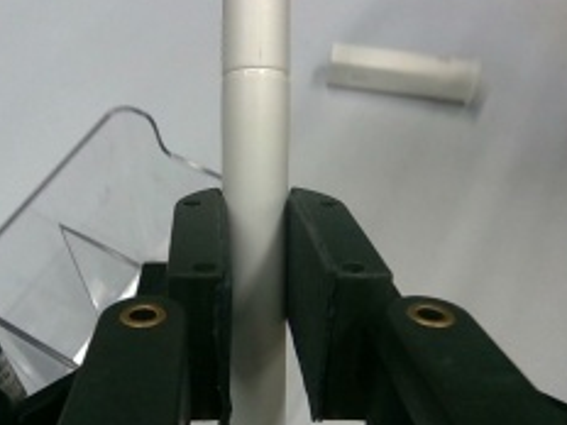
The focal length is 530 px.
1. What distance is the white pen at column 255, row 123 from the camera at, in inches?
3.5
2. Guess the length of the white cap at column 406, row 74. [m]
0.087
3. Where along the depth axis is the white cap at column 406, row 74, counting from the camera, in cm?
31.9
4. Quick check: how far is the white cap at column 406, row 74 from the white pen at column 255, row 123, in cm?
27.1
